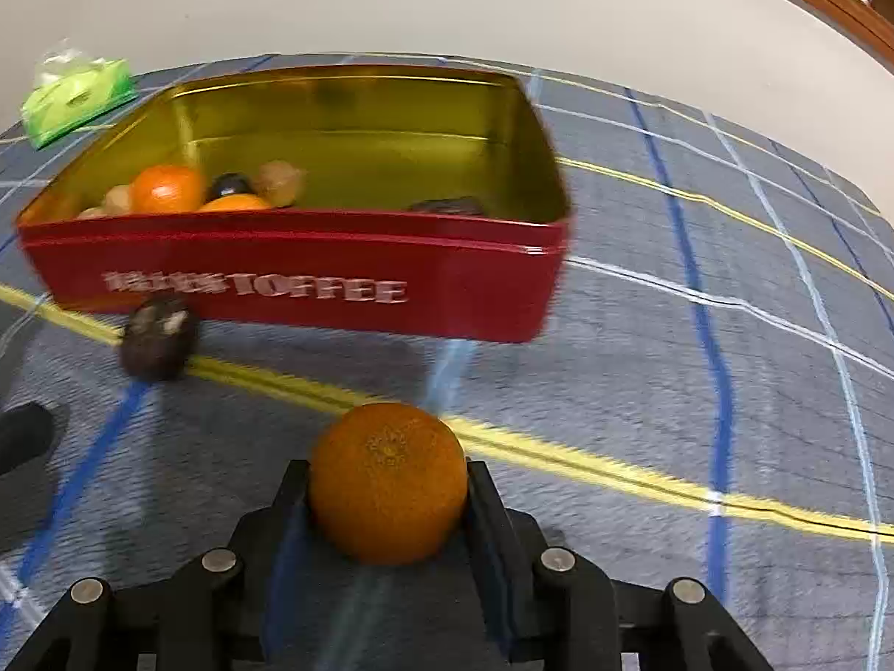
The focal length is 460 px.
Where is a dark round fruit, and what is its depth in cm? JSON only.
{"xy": [159, 337], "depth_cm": 14.2}
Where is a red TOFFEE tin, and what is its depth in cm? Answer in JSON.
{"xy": [316, 300], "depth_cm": 15.8}
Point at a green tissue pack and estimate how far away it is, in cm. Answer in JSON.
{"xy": [80, 93], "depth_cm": 35.2}
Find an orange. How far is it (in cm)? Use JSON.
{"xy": [387, 482], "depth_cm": 9.8}
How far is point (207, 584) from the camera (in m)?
0.069
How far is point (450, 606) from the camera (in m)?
0.107
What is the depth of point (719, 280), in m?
0.189
